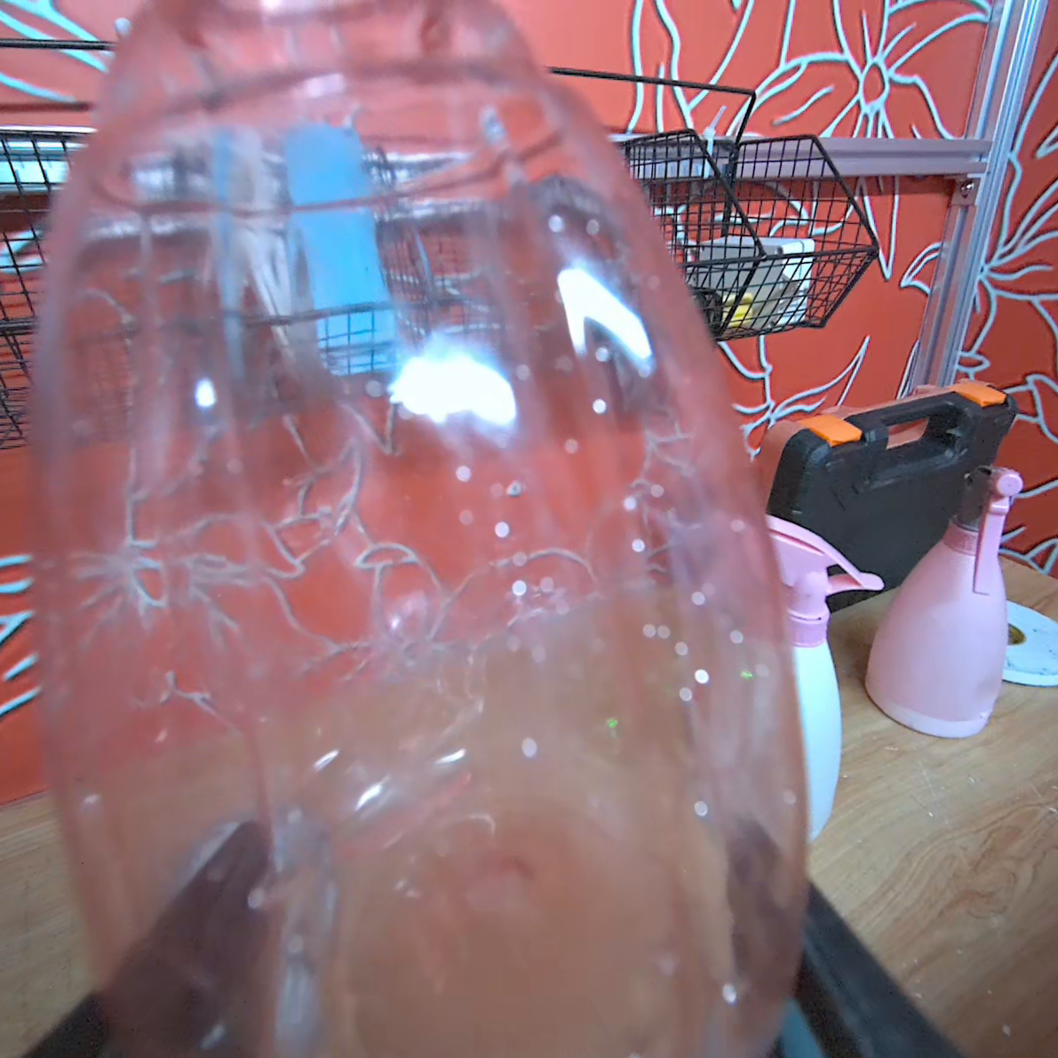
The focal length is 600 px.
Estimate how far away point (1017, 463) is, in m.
0.708
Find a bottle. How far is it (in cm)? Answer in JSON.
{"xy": [937, 656], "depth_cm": 43.2}
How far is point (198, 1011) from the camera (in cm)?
7.3
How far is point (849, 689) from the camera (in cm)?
48.8
